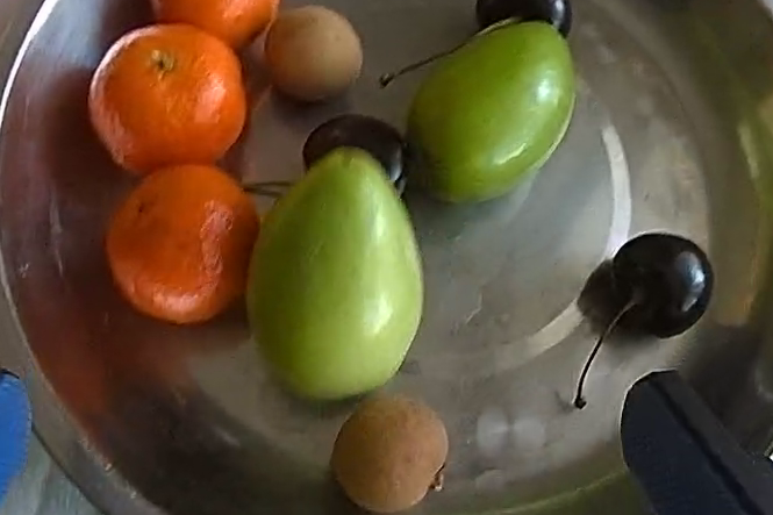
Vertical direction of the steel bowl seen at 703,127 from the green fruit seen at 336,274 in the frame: up
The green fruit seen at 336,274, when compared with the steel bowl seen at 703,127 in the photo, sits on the left.
